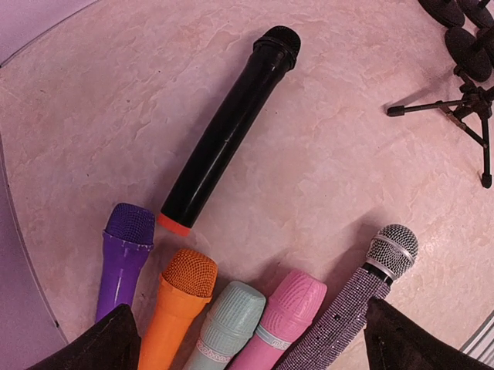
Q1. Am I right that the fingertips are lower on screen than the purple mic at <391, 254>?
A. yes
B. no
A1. A

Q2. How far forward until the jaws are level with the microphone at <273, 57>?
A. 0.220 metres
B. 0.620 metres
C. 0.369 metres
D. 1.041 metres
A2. A

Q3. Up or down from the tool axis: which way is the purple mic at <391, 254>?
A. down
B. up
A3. A

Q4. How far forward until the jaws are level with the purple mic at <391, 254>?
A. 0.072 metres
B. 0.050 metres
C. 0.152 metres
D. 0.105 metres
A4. D

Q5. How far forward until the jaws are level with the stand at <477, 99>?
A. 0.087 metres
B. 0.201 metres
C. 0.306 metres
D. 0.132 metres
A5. B

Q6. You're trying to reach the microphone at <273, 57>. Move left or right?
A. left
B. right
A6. B

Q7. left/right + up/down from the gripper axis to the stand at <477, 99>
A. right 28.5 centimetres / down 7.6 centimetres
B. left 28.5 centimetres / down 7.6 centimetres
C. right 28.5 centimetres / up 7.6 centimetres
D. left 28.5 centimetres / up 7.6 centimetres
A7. C

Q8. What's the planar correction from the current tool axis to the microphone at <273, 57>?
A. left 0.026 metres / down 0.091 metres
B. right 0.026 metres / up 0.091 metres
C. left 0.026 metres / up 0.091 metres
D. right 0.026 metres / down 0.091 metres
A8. B

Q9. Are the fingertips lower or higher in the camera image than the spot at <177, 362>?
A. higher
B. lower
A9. A

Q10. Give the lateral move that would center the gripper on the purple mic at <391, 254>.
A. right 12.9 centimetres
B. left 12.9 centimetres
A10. A

